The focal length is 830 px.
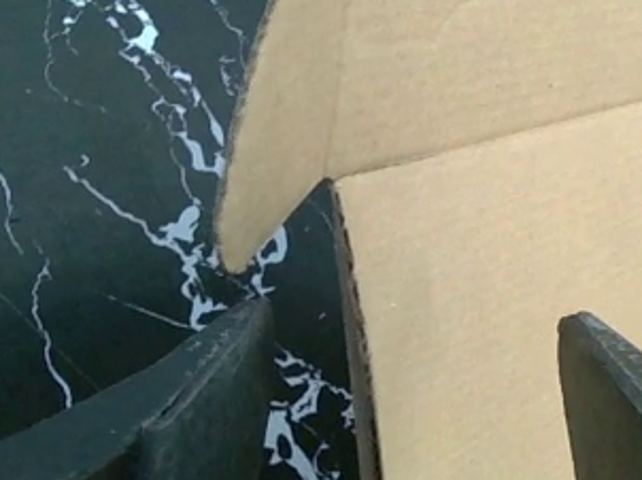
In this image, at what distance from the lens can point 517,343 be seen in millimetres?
216

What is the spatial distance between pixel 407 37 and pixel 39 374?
0.179m

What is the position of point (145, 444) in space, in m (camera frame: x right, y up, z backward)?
(-0.018, -0.021, -0.088)

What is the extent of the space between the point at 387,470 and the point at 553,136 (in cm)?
9.5

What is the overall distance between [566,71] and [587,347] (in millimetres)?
105

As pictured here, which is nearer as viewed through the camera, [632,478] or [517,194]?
[632,478]

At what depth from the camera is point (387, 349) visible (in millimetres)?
185

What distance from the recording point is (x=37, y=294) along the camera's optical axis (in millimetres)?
291

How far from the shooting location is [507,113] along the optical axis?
0.195 metres

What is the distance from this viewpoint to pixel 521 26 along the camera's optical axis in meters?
0.185

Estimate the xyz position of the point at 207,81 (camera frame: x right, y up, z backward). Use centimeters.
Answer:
(-4.8, 6.8, -36.3)

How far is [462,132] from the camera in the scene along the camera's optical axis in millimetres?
188

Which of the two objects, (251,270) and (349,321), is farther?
(251,270)

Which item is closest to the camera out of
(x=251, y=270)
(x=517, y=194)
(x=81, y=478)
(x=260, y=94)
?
(x=81, y=478)

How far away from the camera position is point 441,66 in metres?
0.174

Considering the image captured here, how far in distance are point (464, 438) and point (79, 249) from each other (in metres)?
0.162

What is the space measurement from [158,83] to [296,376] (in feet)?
0.434

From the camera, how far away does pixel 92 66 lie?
0.336 m

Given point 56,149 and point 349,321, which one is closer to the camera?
point 349,321

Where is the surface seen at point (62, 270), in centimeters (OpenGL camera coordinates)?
(-8.8, -1.0, -29.9)

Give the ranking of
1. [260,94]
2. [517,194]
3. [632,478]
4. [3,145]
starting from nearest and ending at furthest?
[632,478] → [260,94] → [517,194] → [3,145]

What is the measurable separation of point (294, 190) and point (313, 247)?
0.205 metres

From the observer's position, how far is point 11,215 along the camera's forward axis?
0.974 ft
